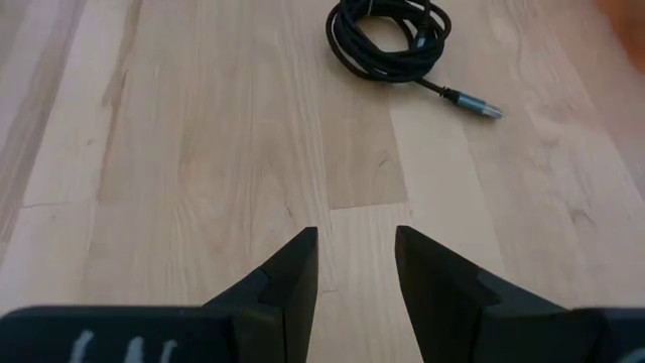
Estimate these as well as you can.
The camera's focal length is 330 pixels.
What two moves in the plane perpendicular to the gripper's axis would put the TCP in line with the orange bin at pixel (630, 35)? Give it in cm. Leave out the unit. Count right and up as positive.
(21.3, 7.3)
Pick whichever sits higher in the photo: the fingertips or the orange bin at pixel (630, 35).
the orange bin at pixel (630, 35)
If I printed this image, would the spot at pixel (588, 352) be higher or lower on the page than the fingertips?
lower
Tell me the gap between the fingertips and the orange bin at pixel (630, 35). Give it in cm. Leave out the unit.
27.9
